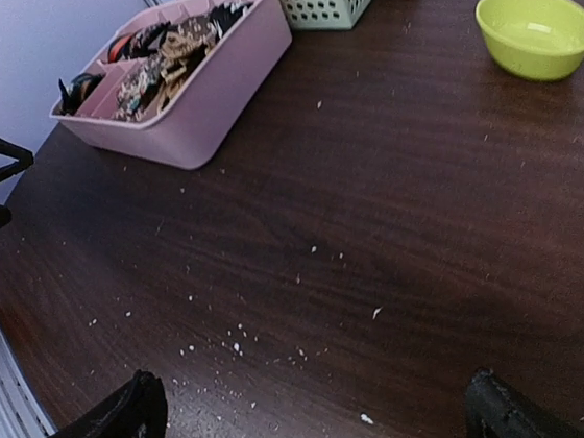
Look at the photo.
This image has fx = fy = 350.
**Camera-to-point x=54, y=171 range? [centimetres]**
50.2 cm.

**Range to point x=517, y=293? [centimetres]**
18.8 cm.

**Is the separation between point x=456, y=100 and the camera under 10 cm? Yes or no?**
No.

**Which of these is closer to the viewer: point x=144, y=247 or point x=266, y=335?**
Point x=266, y=335.

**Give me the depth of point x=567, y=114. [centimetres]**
22.7 cm.

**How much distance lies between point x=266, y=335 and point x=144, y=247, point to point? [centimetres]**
16.3 cm.

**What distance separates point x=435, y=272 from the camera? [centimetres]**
21.7 cm.

